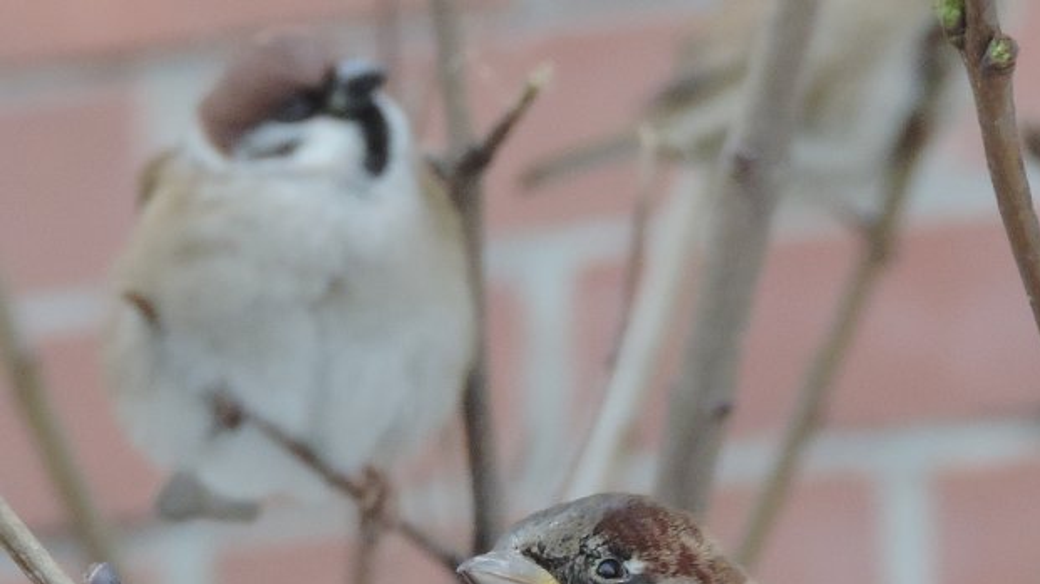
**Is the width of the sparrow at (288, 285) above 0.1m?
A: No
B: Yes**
A

